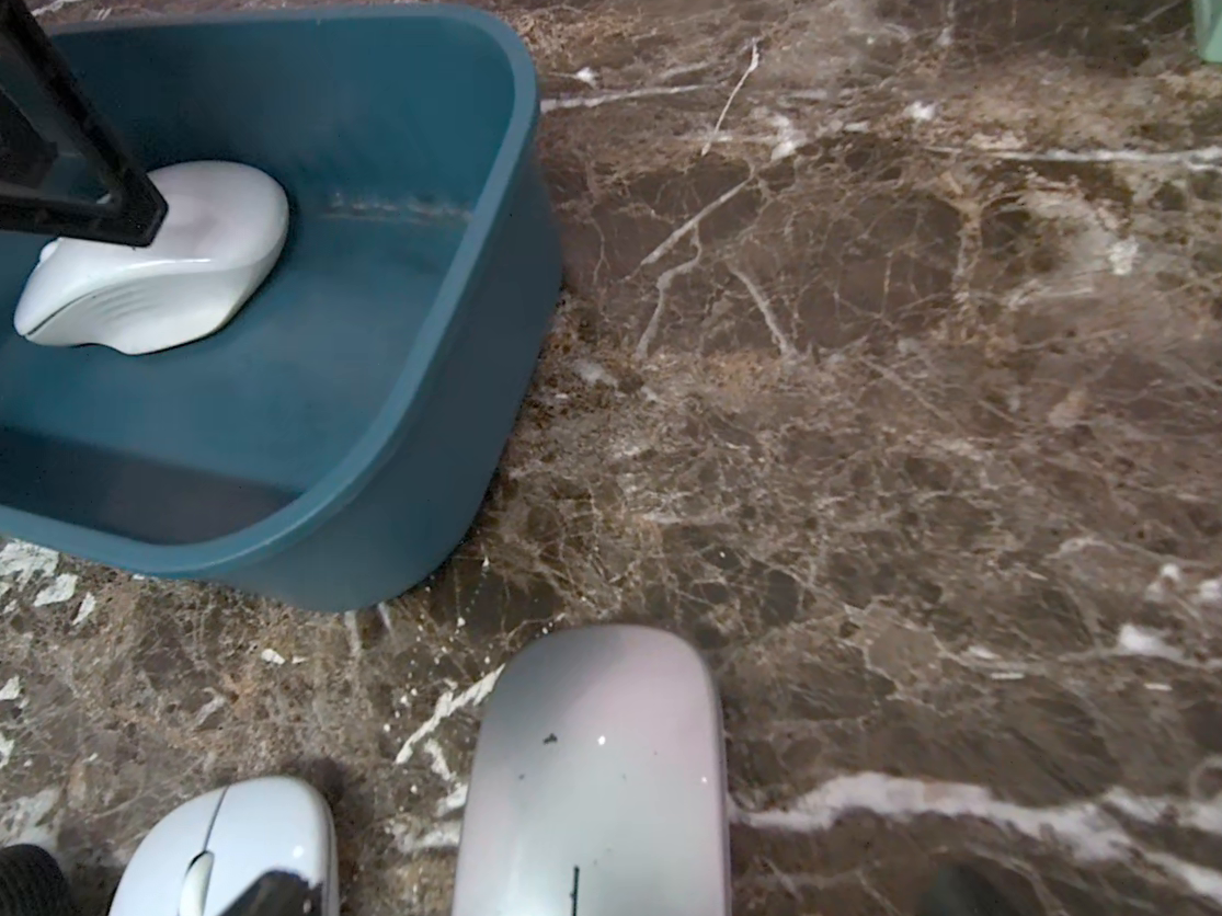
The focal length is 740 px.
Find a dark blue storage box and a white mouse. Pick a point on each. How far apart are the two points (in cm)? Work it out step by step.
Dark blue storage box: at (281, 457), depth ≈ 24.0 cm
White mouse: at (121, 297), depth ≈ 25.9 cm
Difference across the image ≈ 8.5 cm
Depth difference = 25.9 - 24.0 = 1.9 cm
Total distance = sqrt(difference across the image^2 + depth difference^2) = sqrt(8.5^2 + 1.9^2) = 8.7 cm
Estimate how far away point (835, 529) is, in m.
0.188
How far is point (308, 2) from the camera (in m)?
0.362
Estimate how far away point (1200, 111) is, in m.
0.213
